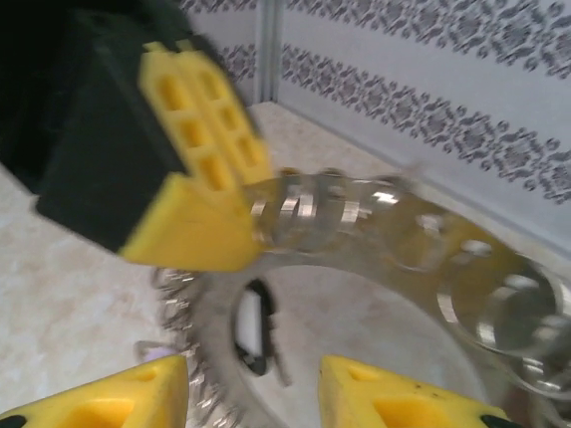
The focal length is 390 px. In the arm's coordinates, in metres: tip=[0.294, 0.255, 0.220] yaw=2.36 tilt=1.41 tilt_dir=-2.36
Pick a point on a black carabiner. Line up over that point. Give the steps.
Black carabiner: pixel (252, 327)
Where the gripper would land: below the image
Error right in the image: about 0.001 m
Error up in the image: about 0.036 m
Image right, in the arm's axes = (cos(yaw), sin(yaw)) = (cos(2.36), sin(2.36)) = (-0.710, 0.704)
Image up, in the arm's axes = (-sin(yaw), cos(yaw)) = (-0.704, -0.710)
Move = error right * image right + error up * image up = 0.001 * (-0.710, 0.704) + 0.036 * (-0.704, -0.710) = (-0.026, -0.025) m
Goal = tip + move = (0.294, 0.255) + (-0.026, -0.025) = (0.268, 0.230) m
Length of the move = sqrt((-0.026)^2 + (-0.025)^2) = 0.036 m
Already lined up (within 0.02 m)? 0.036 >= 0.02, so no
